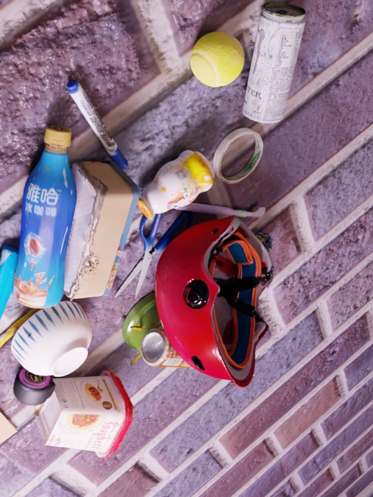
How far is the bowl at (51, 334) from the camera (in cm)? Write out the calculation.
Opposite edges: (12, 339), (91, 339)
Real span across the line of sight ≈ 11.1 cm
Span in the image = 91 - 12 = 79 px
Focal length ≈ 630 px
Distance = focal length · real span / span in the image = 630 · 11.1 / 79 = 88.5 cm
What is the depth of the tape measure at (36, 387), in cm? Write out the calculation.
Opposite edges: (14, 382), (53, 392)
Real span across the line of sight ≈ 6.0 cm
Span in the image = √((53 - 14)² + (392 - 382)²) = 40 px
Distance = focal length · real span / span in the image = 630 · 6.0 / 40 = 94.5 cm
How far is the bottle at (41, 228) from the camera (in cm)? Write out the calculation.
Opposite edges: (61, 126), (35, 308)
Real span across the line of sight ≈ 22.1 cm
Span in the image = √((61 - 35)² + (308 - 126)²) = 184 px
Distance = focal length · real span / span in the image = 630 · 22.1 / 184 = 75.7 cm
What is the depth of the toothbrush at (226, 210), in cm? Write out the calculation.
Opposite edges: (178, 208), (264, 213)
Real span across the line of sight ≈ 13.3 cm
Span in the image = √((264 - 178)² + (213 - 208)²) = 86 px
Distance = focal length · real span / span in the image = 630 · 13.3 / 86 = 97.4 cm
